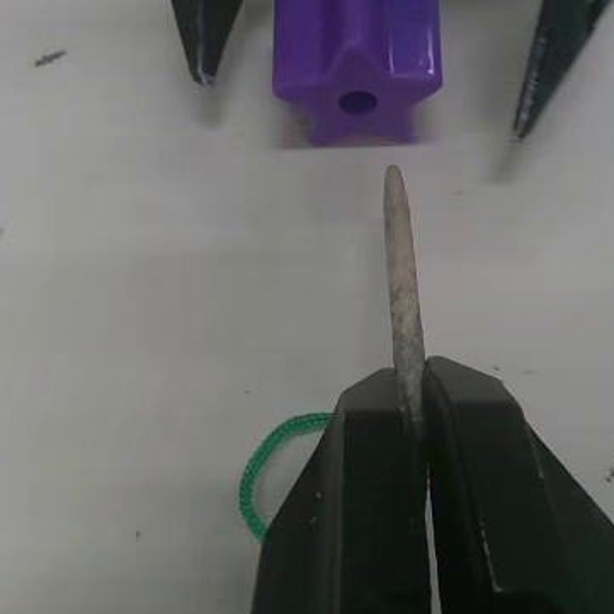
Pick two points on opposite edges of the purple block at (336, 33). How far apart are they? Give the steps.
Actual size ≈ 3.0 cm
Edges: (274, 36), (437, 29)
Size in the image = √((437 - 274)² + (36 - 29)²) = 163 px
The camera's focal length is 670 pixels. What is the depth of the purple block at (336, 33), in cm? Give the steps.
Distance = focal length × actual size / size in the image = 670 × 3.0 / 163 = 12.3 cm
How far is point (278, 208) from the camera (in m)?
0.133
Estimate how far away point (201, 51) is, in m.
0.128
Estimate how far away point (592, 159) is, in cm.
13.5
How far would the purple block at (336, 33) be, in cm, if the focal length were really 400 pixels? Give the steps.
Distance = focal length × actual size / size in the image = 400 × 3.0 / 163 = 7.4 cm
